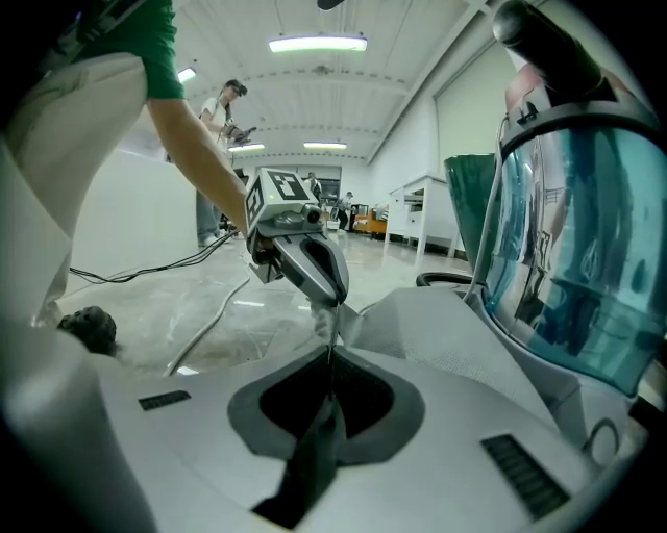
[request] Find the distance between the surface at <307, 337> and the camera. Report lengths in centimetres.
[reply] Roughly 24.1 centimetres.
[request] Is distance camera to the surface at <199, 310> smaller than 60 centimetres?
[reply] yes
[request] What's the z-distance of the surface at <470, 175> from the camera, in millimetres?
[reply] 530 millimetres.
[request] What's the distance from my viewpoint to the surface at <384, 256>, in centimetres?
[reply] Close to 106.8 centimetres.
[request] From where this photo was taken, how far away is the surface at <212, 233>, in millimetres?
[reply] 1123 millimetres, roughly.
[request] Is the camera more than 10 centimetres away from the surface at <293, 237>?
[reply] yes
